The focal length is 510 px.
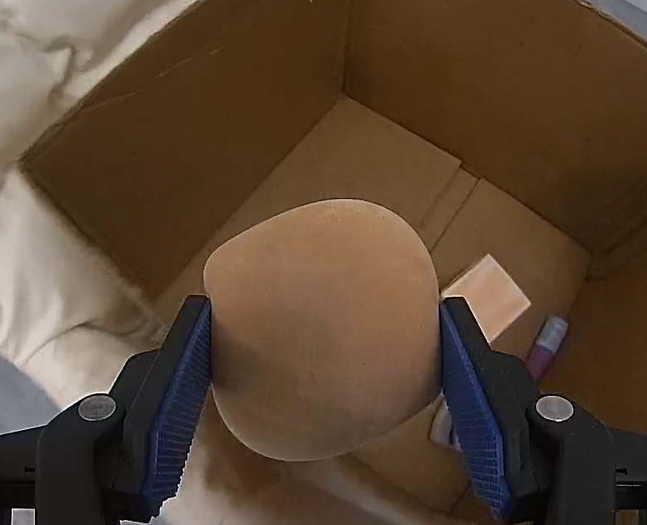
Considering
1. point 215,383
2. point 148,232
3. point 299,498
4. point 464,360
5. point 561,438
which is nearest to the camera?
point 561,438

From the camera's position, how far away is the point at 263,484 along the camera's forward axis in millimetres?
285

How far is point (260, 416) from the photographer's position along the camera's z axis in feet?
0.39

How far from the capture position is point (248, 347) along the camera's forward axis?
115 millimetres

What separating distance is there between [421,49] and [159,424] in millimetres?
351

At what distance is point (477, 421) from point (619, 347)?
24.4 centimetres

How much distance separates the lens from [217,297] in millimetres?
117

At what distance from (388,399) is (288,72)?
297mm

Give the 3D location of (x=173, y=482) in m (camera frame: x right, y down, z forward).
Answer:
(-0.027, 0.041, 0.084)

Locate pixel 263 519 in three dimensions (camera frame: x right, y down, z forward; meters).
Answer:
(-0.032, 0.141, 0.254)

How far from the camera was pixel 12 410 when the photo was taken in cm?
76.9

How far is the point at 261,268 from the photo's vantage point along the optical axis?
11.8cm

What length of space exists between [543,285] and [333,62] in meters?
0.26

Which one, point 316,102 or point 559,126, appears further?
point 316,102

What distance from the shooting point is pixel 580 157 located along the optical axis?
343mm

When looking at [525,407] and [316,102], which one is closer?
[525,407]

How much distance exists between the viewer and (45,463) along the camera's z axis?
6.7 cm

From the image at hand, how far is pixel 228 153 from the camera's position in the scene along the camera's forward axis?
0.36 meters

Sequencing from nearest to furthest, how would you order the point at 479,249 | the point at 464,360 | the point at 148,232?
the point at 464,360 → the point at 148,232 → the point at 479,249

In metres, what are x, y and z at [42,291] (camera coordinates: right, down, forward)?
(-0.174, 0.023, 0.286)

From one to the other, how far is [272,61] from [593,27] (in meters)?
0.21

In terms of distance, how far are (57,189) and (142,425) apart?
0.18 m

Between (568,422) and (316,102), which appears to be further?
(316,102)
